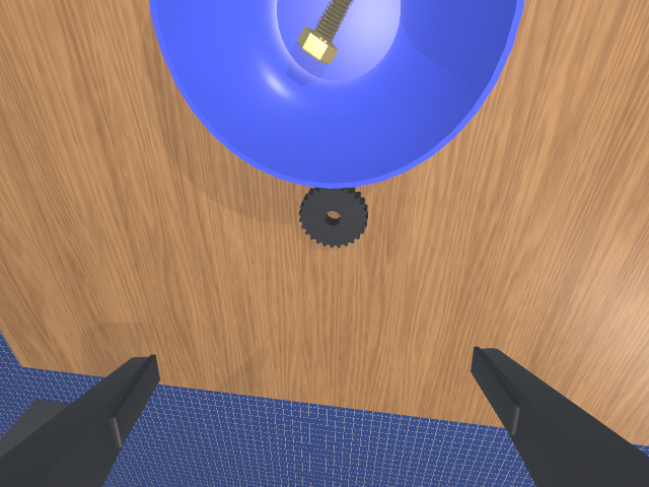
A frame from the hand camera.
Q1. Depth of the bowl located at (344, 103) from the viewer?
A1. 8.9 inches

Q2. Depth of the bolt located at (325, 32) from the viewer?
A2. 7.8 inches

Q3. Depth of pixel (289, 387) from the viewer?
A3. 15.0 inches

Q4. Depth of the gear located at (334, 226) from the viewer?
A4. 10.5 inches

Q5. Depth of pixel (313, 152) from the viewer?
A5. 8.7 inches

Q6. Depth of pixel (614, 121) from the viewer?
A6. 8.6 inches

